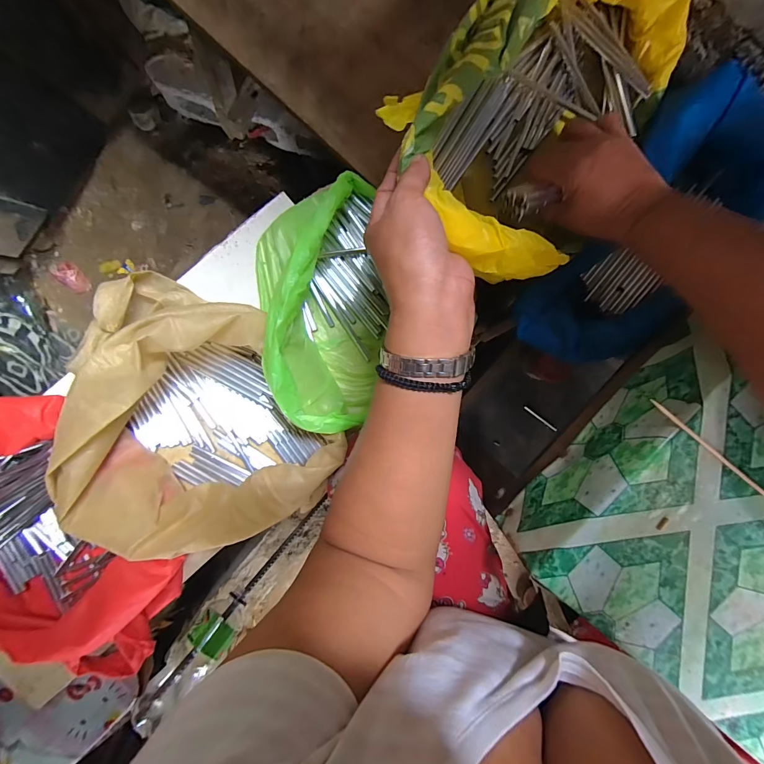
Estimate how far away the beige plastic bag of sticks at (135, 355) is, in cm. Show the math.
Edges: (52, 443), (346, 441)
Real size ≈ 29.6 cm
Size in the image = √((346 - 52)² + (443 - 441)²) = 294 px
Focal length ≈ 360 px
Distance from the camera = focal length × real size / size in the image = 360 × 29.6 / 294 = 36.2 cm
